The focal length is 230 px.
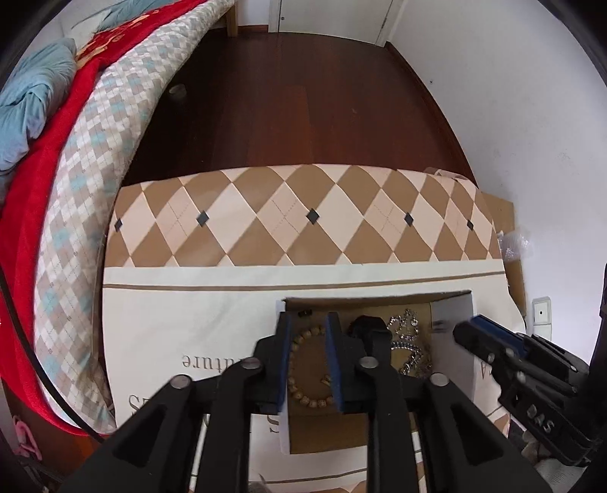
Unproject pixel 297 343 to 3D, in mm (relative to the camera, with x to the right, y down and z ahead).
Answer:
(-7, 80, 209)

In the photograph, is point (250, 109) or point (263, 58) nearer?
point (250, 109)

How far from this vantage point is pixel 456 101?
31.65 inches

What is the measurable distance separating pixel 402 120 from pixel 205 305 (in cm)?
120.5

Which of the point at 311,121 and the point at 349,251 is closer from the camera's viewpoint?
the point at 349,251

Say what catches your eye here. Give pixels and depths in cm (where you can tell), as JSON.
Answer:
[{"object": "silver chain", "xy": [411, 348]}, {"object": "wooden bead bracelet", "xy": [305, 399]}, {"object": "open cardboard box", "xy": [451, 314], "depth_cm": 20.3}, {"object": "checked quilt", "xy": [95, 189]}]

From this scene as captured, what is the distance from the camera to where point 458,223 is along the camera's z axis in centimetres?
28.0

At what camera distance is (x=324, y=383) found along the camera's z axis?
20.5 centimetres

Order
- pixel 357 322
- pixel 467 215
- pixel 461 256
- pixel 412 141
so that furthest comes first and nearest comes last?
pixel 412 141
pixel 467 215
pixel 461 256
pixel 357 322

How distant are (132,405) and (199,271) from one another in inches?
7.22

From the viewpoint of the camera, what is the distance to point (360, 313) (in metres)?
0.227

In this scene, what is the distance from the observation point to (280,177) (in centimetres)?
25.7

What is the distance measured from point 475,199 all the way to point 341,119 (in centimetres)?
79.2

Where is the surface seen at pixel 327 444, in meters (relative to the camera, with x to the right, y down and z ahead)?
(0.017, 0.144, 0.137)

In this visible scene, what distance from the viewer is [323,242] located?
244 mm

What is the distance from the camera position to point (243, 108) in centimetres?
84.6

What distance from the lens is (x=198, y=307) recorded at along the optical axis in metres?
0.211

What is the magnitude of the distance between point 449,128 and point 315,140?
2.465 ft
